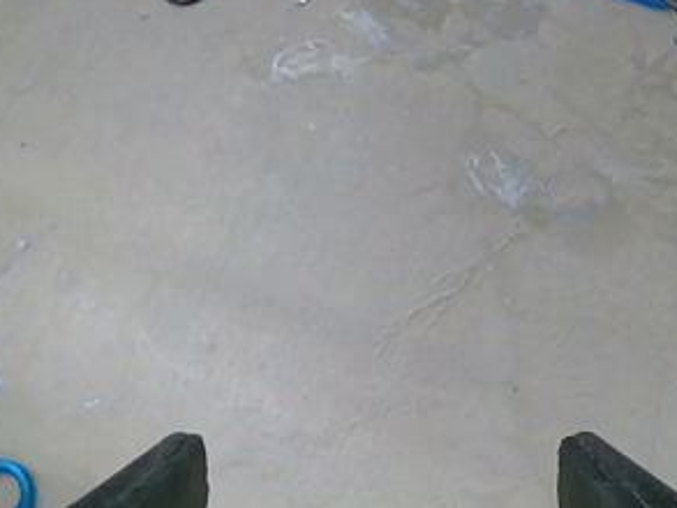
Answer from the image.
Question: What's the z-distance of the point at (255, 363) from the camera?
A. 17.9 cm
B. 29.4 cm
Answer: B. 29.4 cm

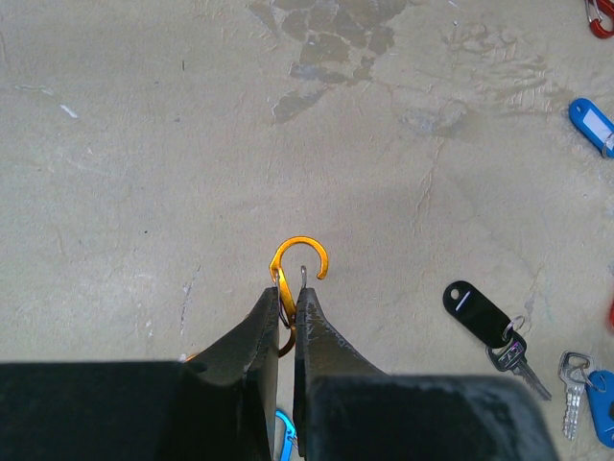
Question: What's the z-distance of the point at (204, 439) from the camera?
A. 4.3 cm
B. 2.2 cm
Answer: A. 4.3 cm

